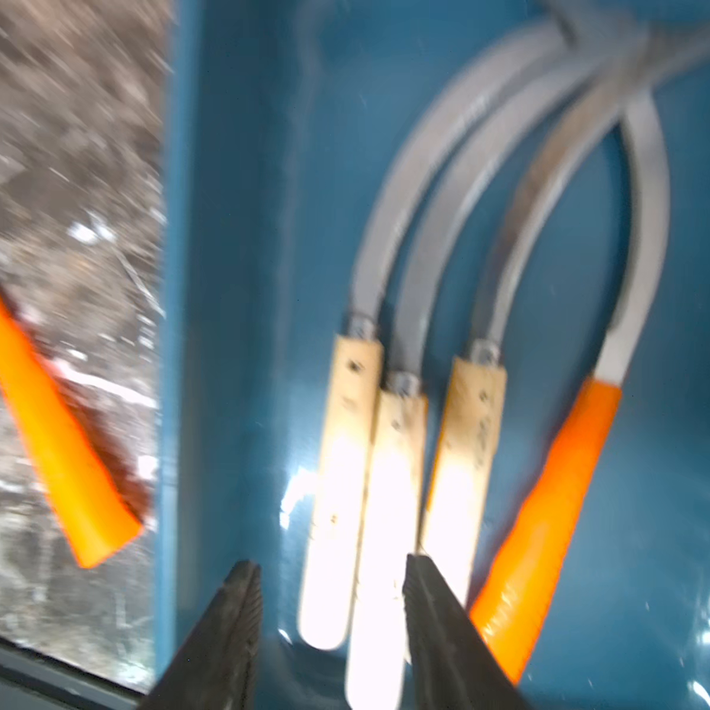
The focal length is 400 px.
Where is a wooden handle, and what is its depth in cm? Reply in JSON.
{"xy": [474, 403], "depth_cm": 16.0}
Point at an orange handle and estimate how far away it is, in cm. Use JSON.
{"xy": [509, 610], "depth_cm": 17.1}
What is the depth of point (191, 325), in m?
0.131
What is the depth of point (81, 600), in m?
0.221
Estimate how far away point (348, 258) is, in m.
0.182
